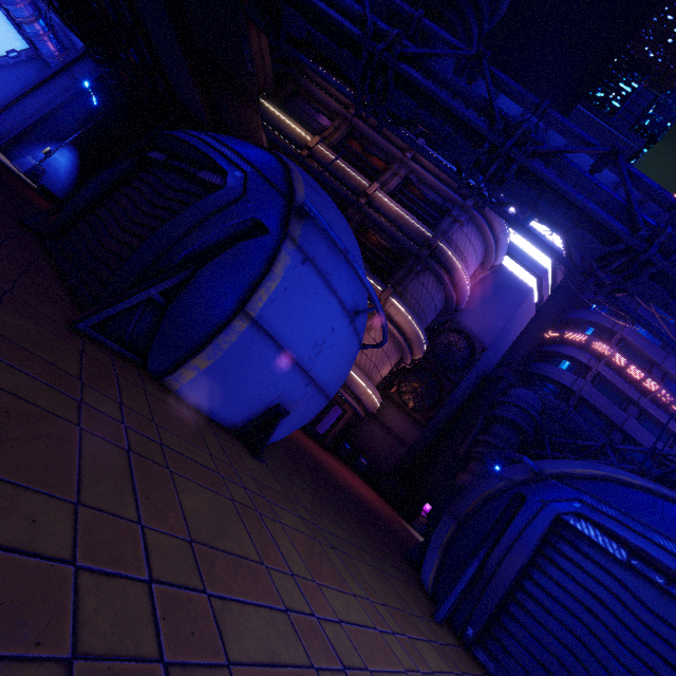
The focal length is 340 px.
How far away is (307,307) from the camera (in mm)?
6023

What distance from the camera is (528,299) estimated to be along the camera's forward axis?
30156 millimetres

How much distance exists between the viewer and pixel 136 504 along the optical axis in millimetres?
2408

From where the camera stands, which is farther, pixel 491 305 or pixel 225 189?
pixel 491 305

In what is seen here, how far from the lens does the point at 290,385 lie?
632 centimetres

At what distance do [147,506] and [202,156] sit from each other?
19.1 ft

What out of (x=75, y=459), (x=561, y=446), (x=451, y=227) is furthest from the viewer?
(x=561, y=446)

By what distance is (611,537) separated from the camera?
20.5ft

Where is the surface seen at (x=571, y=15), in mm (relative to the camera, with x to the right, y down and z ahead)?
(27514, -37949, 39750)

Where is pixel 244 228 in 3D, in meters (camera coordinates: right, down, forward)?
(-1.56, -1.83, 5.64)

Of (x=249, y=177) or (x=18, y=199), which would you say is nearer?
(x=249, y=177)

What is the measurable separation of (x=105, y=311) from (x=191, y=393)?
1776mm

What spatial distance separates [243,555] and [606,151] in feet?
43.9

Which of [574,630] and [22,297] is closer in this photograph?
[22,297]

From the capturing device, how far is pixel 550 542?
6621 mm

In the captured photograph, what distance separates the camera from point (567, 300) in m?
37.8

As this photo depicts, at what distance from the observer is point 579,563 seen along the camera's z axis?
6.33 m

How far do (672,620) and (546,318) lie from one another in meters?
36.7

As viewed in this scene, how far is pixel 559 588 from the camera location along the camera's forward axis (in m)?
6.24

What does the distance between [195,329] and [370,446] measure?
2324 centimetres

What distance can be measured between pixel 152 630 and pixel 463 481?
23.1 meters

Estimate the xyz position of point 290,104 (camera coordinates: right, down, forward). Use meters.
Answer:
(-3.27, -16.28, 23.52)

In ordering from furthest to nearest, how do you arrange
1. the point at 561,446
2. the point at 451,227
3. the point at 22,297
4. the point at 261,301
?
1. the point at 561,446
2. the point at 451,227
3. the point at 261,301
4. the point at 22,297
